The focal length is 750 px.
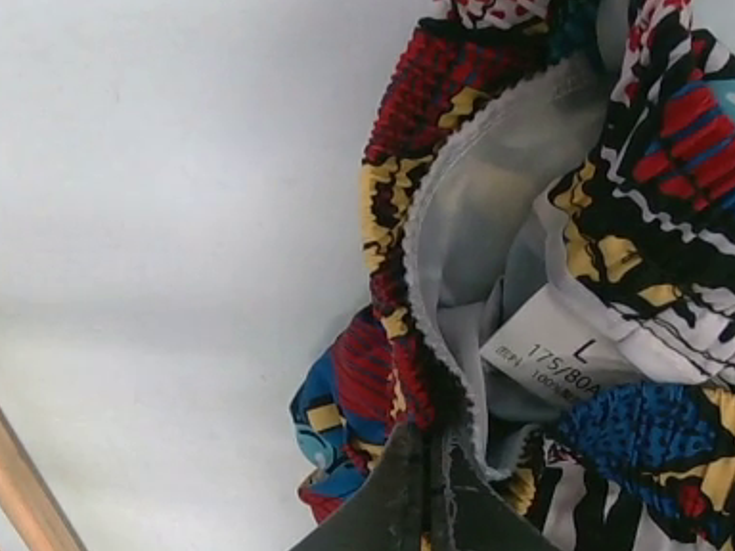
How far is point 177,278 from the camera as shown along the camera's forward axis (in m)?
0.23

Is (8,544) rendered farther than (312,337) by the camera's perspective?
Yes

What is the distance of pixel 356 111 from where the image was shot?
0.582ft

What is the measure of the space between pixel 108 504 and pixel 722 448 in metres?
0.26

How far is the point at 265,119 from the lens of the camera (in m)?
0.19

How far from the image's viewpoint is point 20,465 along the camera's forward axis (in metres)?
0.32

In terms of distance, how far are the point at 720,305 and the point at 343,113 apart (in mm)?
99

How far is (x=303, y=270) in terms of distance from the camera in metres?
0.21

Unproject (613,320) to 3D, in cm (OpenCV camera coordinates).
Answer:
(4.2, 0.8, 12.5)

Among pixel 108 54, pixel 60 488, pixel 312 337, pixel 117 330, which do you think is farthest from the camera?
pixel 60 488

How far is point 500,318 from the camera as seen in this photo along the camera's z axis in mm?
146

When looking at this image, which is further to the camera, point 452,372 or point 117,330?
point 117,330

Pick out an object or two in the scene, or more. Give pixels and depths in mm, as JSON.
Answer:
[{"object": "white size label", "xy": [556, 354], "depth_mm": 138}]

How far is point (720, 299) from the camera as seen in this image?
113mm

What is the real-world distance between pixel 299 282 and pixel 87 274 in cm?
7.6

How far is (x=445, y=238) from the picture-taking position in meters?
0.14

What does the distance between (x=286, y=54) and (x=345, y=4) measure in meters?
0.02

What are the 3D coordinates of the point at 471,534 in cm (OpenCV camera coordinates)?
(1.2, 3.1, 8.5)
